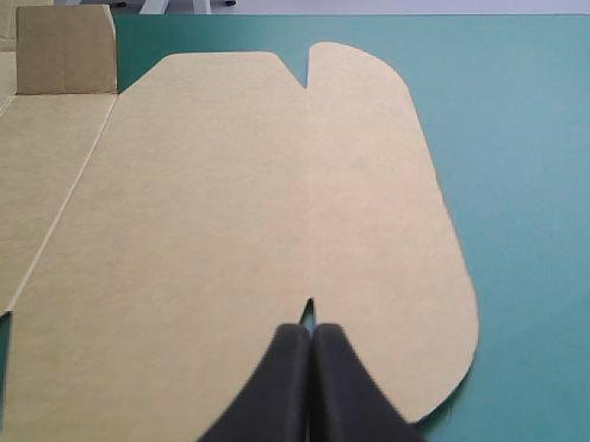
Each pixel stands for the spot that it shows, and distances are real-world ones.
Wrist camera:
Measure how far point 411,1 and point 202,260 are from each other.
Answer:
about 244.9 cm
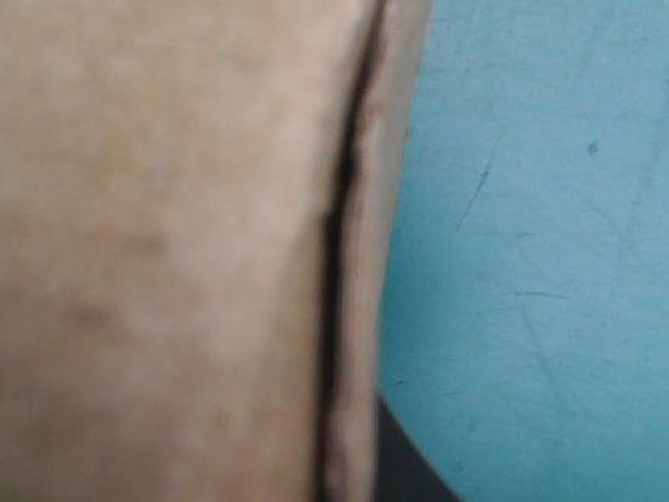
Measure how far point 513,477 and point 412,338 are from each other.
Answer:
about 6.1 cm
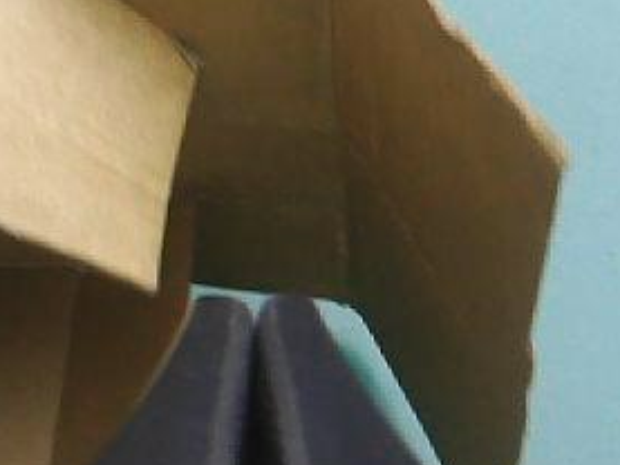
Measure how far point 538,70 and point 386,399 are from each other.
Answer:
about 16.6 cm
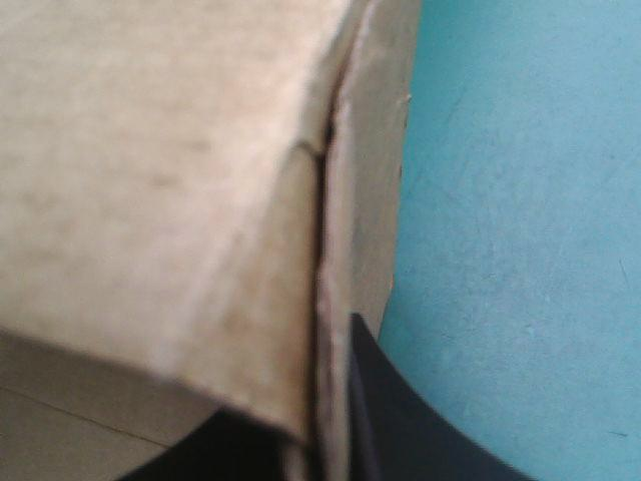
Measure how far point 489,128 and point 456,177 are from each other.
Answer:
about 3.1 cm
